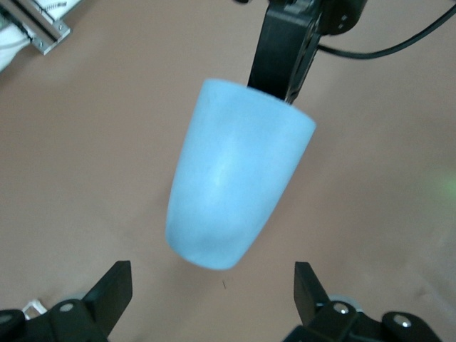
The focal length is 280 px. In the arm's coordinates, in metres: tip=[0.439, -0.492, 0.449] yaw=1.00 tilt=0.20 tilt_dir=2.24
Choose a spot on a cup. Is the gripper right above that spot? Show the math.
Cup: pixel (247, 138)
Where the gripper would land: (213, 265)
Offset right in the picture ≈ 0.023 m
Offset up in the picture ≈ 0.086 m
Picture right, in the arm's axes = (cos(yaw), sin(yaw)) = (cos(1.00), sin(1.00)) = (0.540, 0.841)
Picture up, in the arm's axes = (-sin(yaw), cos(yaw)) = (-0.841, 0.540)
Move = offset right × picture right + offset up × picture up = 0.023 × (0.540, 0.841) + 0.086 × (-0.841, 0.540) = (-0.060, 0.066) m
Target = tip + move = (0.439, -0.492) + (-0.060, 0.066) = (0.379, -0.426) m
Length of the move = √((-0.060)² + 0.066²) = 0.089 m
Lined up (within 0.02 m)? 0.089 ≥ 0.02, so no
